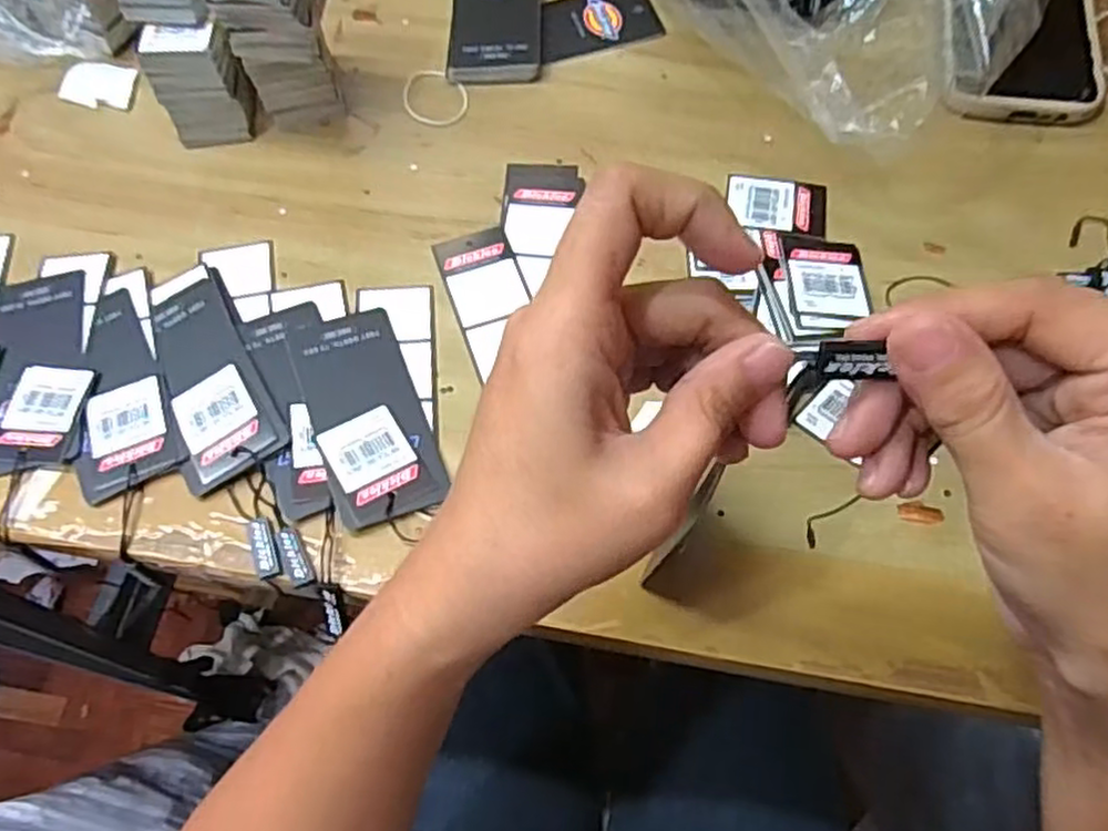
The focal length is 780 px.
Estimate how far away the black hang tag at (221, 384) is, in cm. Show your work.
Endpoints: (165, 297), (244, 475)
True size ≈ 9.1 cm
Size in pixels = √((244 - 165)² + (475 - 297)²) = 195 px
Depth = focal length × true size / size in pixels = 780 × 9.1 / 195 = 36.4 cm
